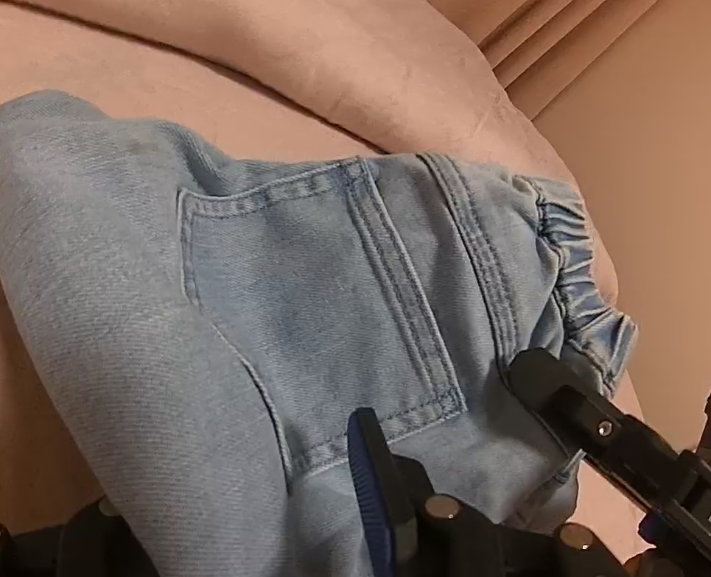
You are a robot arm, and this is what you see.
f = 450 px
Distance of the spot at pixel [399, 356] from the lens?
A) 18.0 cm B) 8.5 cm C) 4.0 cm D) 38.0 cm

A)

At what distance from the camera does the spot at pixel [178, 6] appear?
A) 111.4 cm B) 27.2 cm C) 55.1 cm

B)

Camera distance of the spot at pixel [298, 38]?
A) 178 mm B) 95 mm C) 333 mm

C)

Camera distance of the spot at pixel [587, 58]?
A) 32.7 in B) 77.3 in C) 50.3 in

C)

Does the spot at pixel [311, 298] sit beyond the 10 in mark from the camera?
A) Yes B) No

B)

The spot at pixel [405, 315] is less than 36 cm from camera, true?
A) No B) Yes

B)

